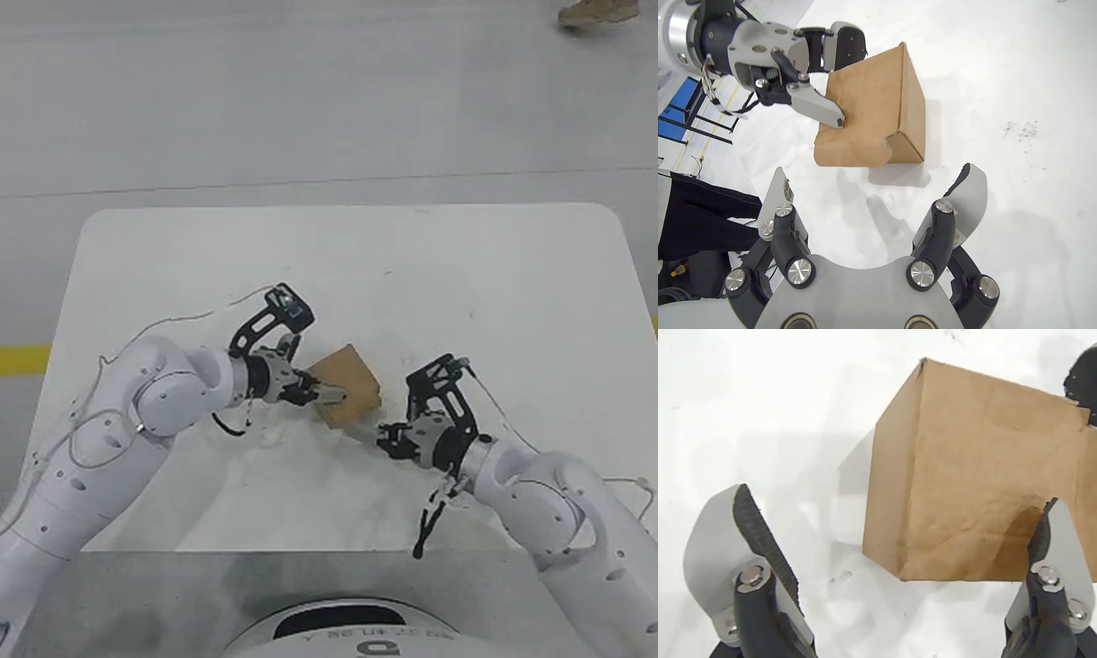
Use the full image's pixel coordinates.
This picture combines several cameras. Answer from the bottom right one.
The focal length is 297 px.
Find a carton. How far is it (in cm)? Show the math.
Pixel: (974, 454)
Opposite edges: (984, 375), (984, 580)
Apparent span = 580 - 375 = 205 px
Physical span ≈ 7.9 cm
Depth = focal length * physical span / apparent span = 297 * 7.9 / 205 = 11.4 cm
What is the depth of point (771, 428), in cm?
16.6
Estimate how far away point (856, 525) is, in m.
0.175
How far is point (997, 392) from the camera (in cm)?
11.7
